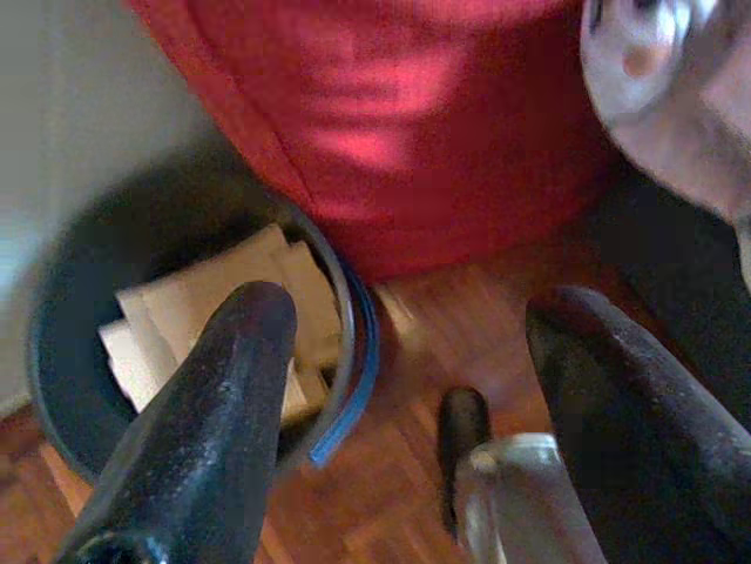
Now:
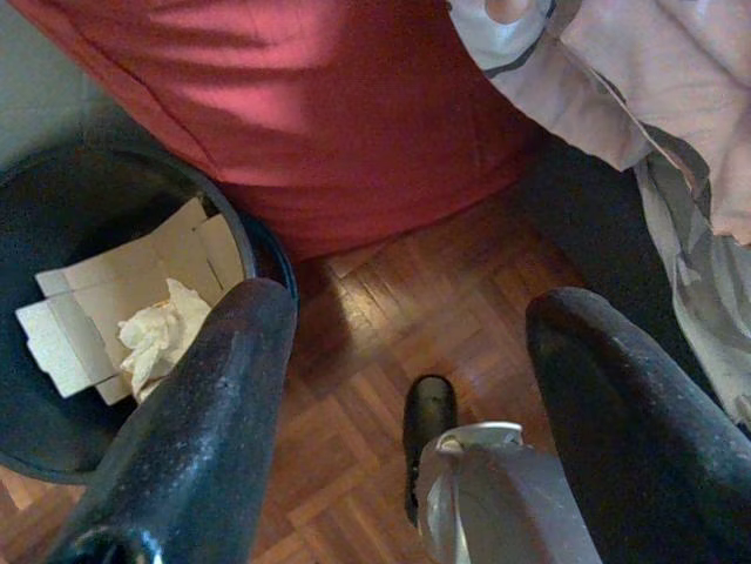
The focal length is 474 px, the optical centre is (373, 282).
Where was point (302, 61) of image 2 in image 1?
[420, 107]
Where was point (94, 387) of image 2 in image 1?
hidden
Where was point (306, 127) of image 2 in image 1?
[408, 168]
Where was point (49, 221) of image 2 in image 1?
[136, 243]
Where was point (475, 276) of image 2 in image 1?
hidden
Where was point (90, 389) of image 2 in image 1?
hidden
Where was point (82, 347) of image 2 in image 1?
[158, 365]
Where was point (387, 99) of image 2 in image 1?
[488, 140]
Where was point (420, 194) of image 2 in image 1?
[495, 225]
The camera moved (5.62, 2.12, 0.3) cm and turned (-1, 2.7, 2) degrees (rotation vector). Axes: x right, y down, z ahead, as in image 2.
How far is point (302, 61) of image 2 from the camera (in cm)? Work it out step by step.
In image 1: (420, 107)
Lens distortion: small
Corrected for the turn = (420, 107) rotated by (1, -2.7, -2) degrees = (391, 97)
Disparity in x = 391 - 302 = 89 px
Pixels from centre = 391 - 373 = 18 px
Depth = (focal length * move right - pixels from centre * move ahead) / disparity = (474 * 5.62 - 18 * 0.3) / 89 = (2663.88 - 5.4) / 89 = 2658.48 / 89 = 29.9 cm
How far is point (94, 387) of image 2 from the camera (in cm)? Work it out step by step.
In image 1: hidden, so can't triangulate
Estimated depth ≈ 52.2 cm
